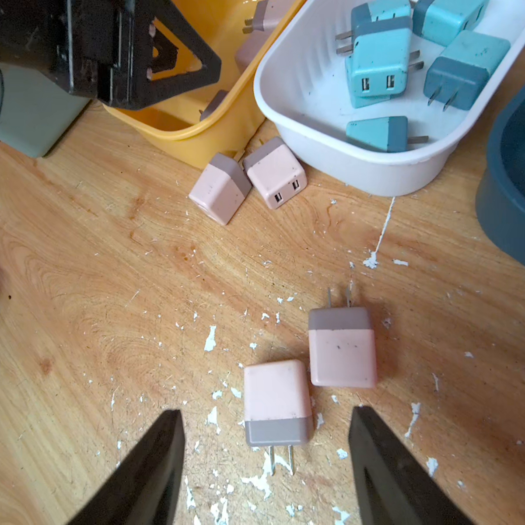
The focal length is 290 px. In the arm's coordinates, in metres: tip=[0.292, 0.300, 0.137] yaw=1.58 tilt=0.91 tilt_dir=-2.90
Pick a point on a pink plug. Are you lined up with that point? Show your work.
Pink plug: at (278, 402)
Going straight down, the gripper lands at: (319, 409)
Error right in the image ≈ -0.022 m
Error up in the image ≈ 0.004 m
Image right, in the arm's axes = (cos(yaw), sin(yaw)) = (cos(1.58), sin(1.58)) = (-0.009, 1.000)
Image up, in the arm's axes = (-sin(yaw), cos(yaw)) = (-1.000, -0.009)
Move = error right × image right + error up × image up = -0.022 × (-0.009, 1.000) + 0.004 × (-1.000, -0.009) = (-0.004, -0.022) m
New position = tip + move = (0.292, 0.300) + (-0.004, -0.022) = (0.288, 0.278) m
Distance to move = √((-0.004)² + (-0.022)²) = 0.022 m
Lined up (within 0.02 m)? 0.022 ≥ 0.02, so no
